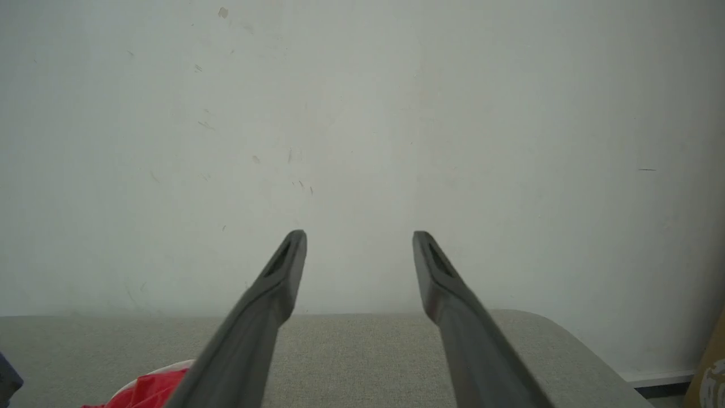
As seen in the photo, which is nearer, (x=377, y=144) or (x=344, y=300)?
(x=377, y=144)

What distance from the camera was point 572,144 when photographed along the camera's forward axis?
1.674 ft

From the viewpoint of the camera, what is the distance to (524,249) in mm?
562

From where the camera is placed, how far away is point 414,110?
19.51 inches

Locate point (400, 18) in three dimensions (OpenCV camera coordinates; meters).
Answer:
(0.067, -0.308, 0.461)

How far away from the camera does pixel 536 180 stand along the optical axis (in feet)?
1.729

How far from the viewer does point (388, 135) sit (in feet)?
1.659

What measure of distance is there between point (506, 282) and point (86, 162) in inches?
34.11

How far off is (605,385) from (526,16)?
0.553 m

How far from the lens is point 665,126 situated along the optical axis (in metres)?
0.498

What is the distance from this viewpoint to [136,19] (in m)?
0.456

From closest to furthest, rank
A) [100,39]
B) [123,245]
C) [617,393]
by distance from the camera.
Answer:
[617,393] → [100,39] → [123,245]

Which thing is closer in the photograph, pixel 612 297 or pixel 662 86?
pixel 662 86

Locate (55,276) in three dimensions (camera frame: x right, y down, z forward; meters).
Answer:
(-0.672, 0.163, 0.579)

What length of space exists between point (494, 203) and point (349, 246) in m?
0.296

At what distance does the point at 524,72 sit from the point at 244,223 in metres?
0.585

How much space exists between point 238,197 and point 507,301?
0.594 m

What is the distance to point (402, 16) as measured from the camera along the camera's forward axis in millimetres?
460

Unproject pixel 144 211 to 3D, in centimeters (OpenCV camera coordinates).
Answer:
(-42.7, 1.8, 54.0)

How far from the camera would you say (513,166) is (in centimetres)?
52.1

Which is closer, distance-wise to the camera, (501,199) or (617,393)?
(617,393)

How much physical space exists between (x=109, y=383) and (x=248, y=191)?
33.2 centimetres

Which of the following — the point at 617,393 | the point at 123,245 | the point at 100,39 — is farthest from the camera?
the point at 123,245
